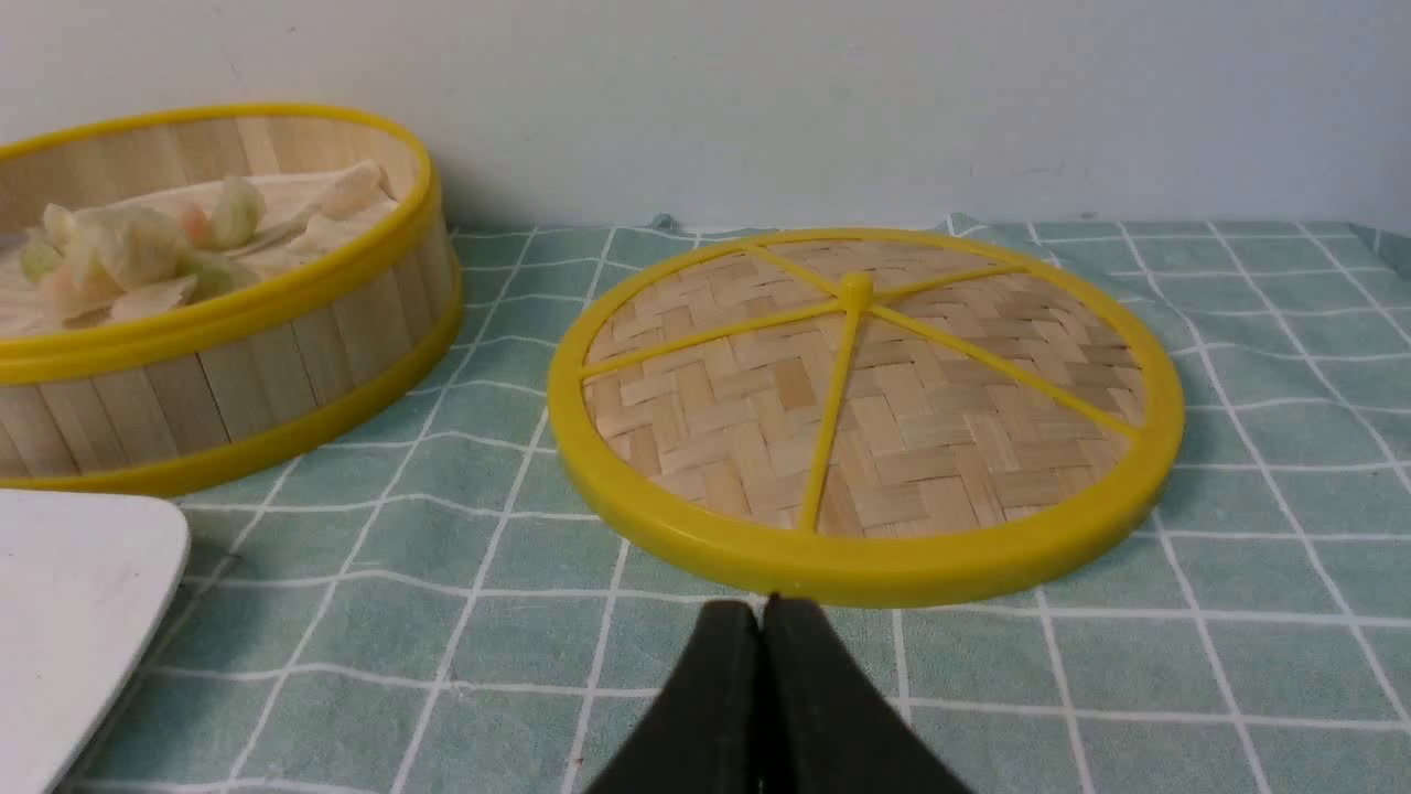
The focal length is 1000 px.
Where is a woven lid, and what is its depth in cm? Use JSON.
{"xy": [883, 441], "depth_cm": 36.2}
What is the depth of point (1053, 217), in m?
0.568
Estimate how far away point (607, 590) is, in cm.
33.5
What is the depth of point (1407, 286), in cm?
49.4
